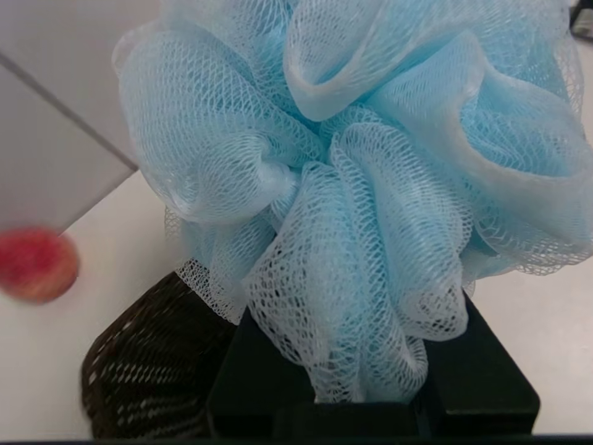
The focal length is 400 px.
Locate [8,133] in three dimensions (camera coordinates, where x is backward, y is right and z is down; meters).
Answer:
(-0.351, -0.250, -0.077)

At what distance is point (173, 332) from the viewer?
0.319 meters

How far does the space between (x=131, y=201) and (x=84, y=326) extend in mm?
140

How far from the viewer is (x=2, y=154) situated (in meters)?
0.362

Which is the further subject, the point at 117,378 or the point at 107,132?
the point at 107,132

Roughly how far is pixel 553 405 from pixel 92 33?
48.8 centimetres

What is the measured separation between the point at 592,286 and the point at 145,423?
0.375m

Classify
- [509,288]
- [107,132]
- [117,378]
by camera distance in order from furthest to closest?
1. [107,132]
2. [509,288]
3. [117,378]

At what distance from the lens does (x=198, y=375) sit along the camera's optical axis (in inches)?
13.70

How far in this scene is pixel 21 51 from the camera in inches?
12.40

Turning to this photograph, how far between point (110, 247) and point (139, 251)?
3.6 centimetres

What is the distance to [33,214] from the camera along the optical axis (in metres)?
0.426

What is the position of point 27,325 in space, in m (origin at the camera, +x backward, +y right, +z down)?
(-0.430, -0.285, 0.109)

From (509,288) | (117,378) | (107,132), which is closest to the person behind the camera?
(117,378)

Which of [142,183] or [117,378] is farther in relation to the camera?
[142,183]

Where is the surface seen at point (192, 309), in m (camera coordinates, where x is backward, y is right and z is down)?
(-0.322, -0.083, 0.069)

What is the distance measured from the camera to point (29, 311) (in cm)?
43.6

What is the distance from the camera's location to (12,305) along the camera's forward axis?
442mm

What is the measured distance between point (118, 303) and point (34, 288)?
78mm

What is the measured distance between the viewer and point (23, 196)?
404mm

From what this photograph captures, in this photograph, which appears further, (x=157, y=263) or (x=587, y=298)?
(x=157, y=263)

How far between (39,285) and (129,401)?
0.185 metres

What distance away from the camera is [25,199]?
16.05 inches
